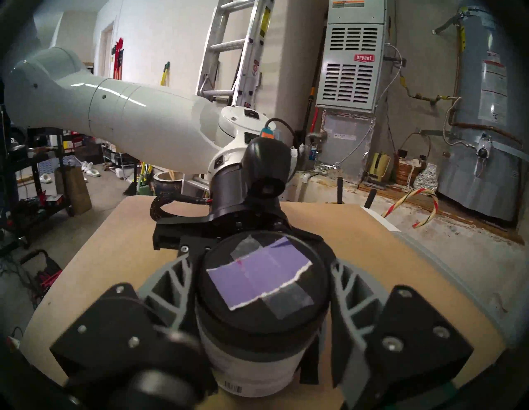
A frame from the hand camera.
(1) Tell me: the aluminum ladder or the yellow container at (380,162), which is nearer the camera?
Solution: the aluminum ladder
